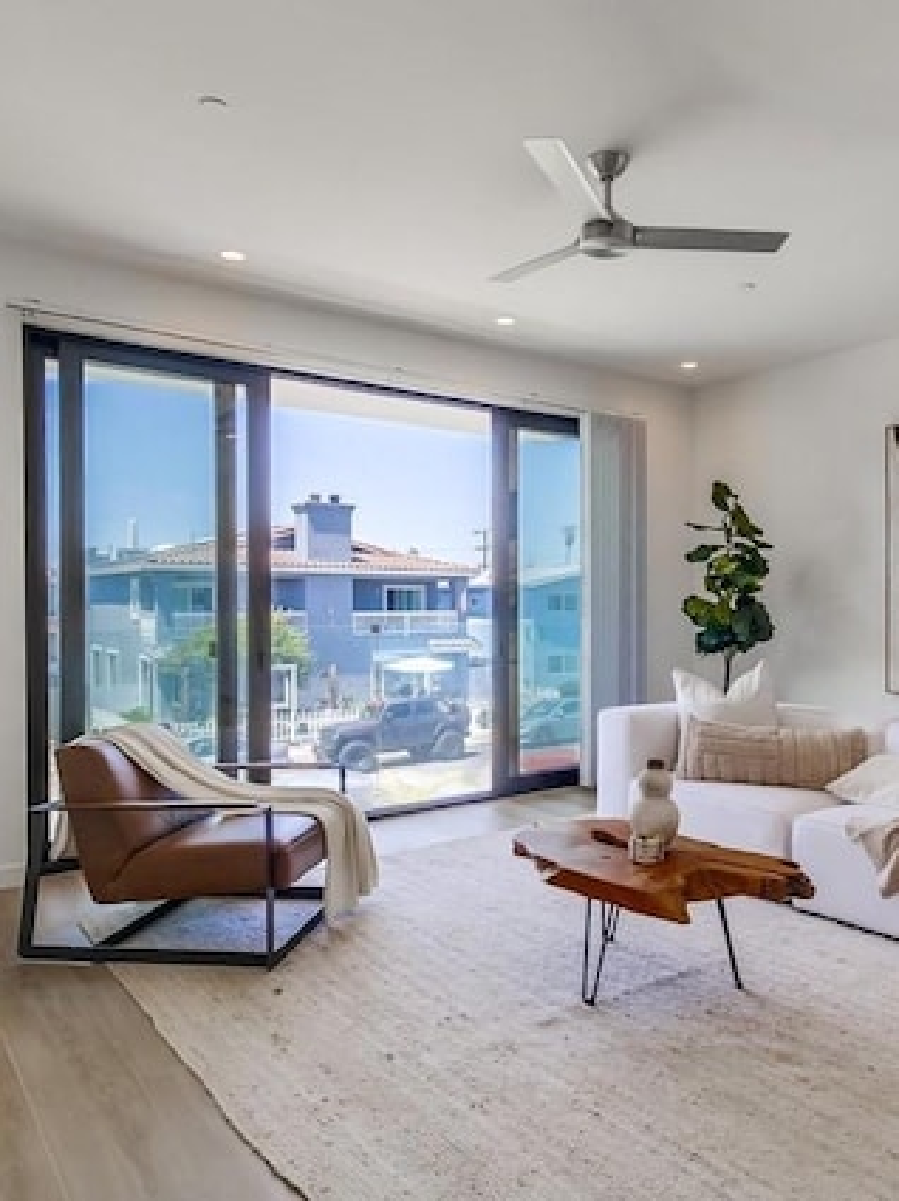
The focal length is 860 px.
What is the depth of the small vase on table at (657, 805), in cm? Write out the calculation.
Edge pixels: (654, 758), (654, 863)
Real size ~ 32.9 cm
Size in the image = 863 - 758 = 105 px
Depth = focal length * real size / size in the image = 860 * 32.9 / 105 = 269.5 cm
